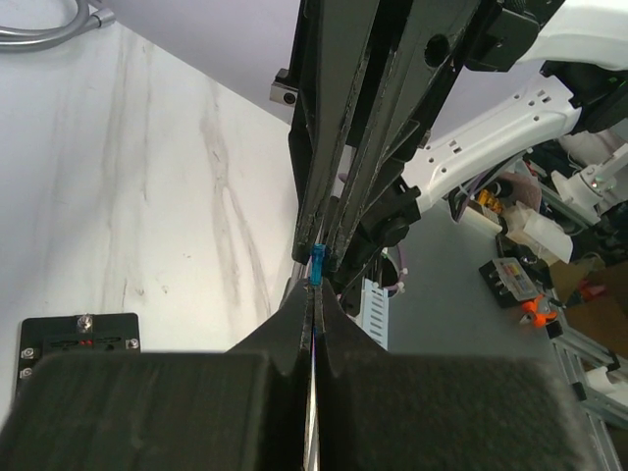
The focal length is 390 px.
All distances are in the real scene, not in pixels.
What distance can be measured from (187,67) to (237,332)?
0.45 meters

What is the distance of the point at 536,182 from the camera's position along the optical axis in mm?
894

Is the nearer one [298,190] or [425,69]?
[425,69]

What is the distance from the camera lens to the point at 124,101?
0.50 m

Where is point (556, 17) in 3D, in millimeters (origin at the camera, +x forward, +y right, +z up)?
(274, 175, 159)

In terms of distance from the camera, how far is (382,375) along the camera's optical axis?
0.107ft

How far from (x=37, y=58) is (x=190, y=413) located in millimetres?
592

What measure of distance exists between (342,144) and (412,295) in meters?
0.48

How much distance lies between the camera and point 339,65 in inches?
5.03

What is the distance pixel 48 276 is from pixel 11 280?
0.085ft

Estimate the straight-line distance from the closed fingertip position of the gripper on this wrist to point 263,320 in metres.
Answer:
0.28

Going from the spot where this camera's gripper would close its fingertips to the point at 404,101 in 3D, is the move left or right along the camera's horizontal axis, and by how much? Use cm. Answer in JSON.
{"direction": "right", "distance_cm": 3.7}

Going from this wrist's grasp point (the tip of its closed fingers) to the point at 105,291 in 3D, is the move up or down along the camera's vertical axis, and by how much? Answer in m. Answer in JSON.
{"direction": "down", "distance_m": 0.032}

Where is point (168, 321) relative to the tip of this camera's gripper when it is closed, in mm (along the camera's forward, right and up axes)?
(215, -132, -62)

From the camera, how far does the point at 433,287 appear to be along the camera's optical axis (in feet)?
2.01

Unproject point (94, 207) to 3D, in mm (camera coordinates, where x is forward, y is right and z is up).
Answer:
(393, -226, 31)

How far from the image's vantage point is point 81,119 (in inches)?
17.73

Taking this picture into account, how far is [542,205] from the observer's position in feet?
3.36

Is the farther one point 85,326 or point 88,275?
point 88,275

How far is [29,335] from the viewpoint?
29.8cm

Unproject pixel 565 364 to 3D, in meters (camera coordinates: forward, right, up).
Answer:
(0.691, 0.458, -0.232)

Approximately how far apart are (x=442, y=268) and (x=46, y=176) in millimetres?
574

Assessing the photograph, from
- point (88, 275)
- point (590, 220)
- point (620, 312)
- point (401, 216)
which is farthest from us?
point (620, 312)

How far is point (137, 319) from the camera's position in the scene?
347mm

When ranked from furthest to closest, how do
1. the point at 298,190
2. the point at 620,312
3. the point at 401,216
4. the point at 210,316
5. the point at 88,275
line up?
the point at 620,312
the point at 401,216
the point at 210,316
the point at 88,275
the point at 298,190

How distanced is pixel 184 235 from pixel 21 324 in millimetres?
171
